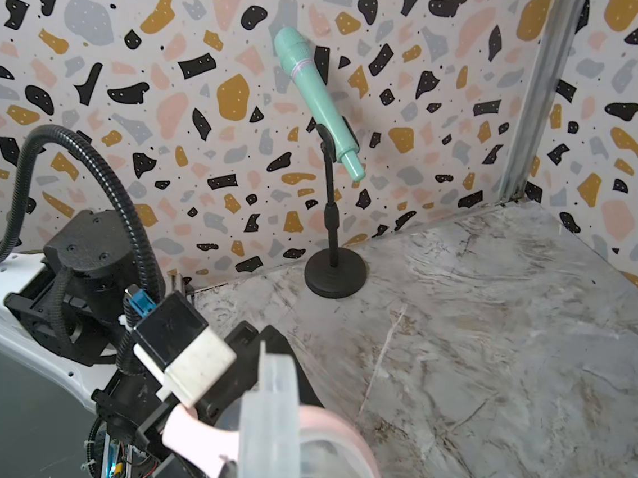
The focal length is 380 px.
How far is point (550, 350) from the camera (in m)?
0.545
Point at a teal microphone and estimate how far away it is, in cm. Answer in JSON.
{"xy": [293, 49], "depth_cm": 52.3}
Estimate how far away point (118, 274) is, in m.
0.249
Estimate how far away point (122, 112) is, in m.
0.583
